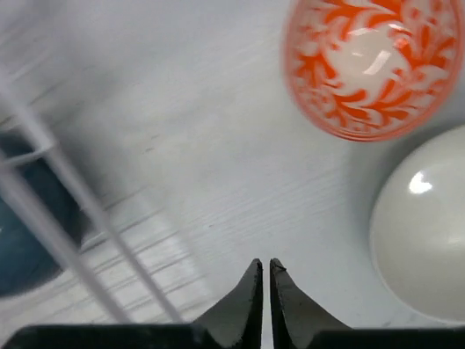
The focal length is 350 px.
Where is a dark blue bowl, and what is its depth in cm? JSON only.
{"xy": [18, 264], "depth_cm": 26.3}
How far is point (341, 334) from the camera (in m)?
0.033
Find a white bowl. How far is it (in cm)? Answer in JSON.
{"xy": [458, 233], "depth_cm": 30.7}
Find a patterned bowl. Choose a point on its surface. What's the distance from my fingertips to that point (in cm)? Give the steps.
Where the fingertips would meet: pixel (267, 258), depth ≈ 14.9 cm
Patterned bowl: pixel (372, 66), depth ≈ 25.7 cm
Ahead = object depth − fingertip depth = 25.7 − 14.9 = 10.8 cm
Right of the fingertips ≈ 7.7 cm
Down from the fingertips ≈ -13.0 cm
Distance = √(ahead² + right² + down²) = √(10.8² + 7.7² + (-13.0)²) = 18.6 cm
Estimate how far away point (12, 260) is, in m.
0.258
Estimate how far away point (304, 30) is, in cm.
23.6
